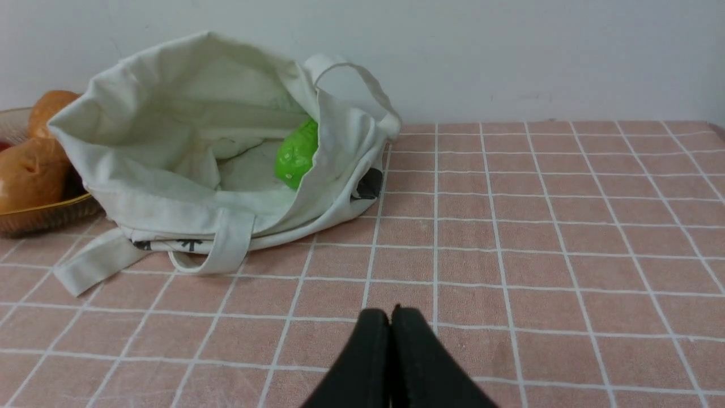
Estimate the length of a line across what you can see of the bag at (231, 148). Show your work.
Physical size ~ 30.2 cm
Edge pixels: (79, 173), (401, 122)
Size in the image = sqrt((401 - 79)**2 + (173 - 122)**2) = 326 px
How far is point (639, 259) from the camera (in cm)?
38.5
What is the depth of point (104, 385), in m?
0.310
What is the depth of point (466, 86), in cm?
58.5
